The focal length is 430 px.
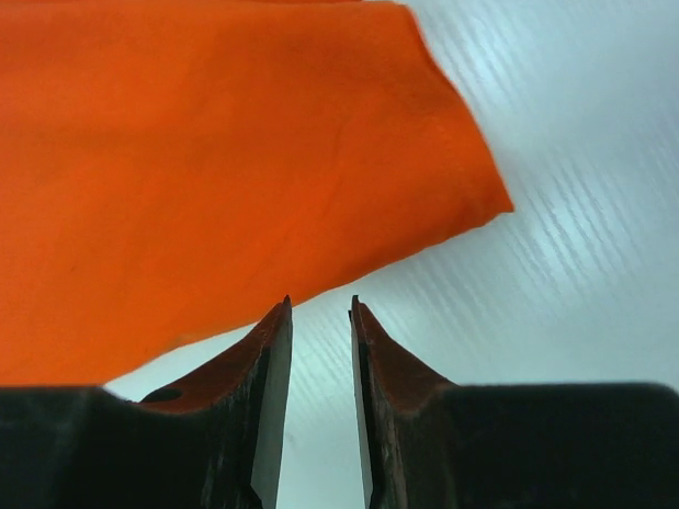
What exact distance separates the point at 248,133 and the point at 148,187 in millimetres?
59

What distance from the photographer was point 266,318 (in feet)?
0.430

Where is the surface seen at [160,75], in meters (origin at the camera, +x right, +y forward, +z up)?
(-0.081, 0.193, 0.081)

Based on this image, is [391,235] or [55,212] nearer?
[391,235]

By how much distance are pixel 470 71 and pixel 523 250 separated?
2.94 inches

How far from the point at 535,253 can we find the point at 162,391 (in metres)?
0.152

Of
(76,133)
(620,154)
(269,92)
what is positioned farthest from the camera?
(76,133)

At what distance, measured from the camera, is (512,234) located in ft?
0.581

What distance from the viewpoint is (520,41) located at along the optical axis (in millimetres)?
161

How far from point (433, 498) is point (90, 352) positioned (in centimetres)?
24.8

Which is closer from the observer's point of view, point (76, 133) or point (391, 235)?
point (391, 235)

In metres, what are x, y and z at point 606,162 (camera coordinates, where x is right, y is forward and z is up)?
(0.102, 0.164, 0.035)

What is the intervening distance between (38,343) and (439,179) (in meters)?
0.239

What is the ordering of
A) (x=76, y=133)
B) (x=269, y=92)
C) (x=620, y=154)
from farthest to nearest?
(x=76, y=133), (x=269, y=92), (x=620, y=154)

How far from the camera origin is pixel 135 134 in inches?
7.96

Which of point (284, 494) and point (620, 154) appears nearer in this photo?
point (620, 154)

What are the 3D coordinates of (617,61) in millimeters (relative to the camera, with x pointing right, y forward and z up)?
(101, 156, 70)

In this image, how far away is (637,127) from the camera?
0.159 m

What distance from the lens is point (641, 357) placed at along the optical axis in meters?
0.176

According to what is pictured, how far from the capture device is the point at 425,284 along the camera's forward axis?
19.0 centimetres

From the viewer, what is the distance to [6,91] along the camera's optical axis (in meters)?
0.213

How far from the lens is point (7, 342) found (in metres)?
0.250

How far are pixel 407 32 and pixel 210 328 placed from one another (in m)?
0.163
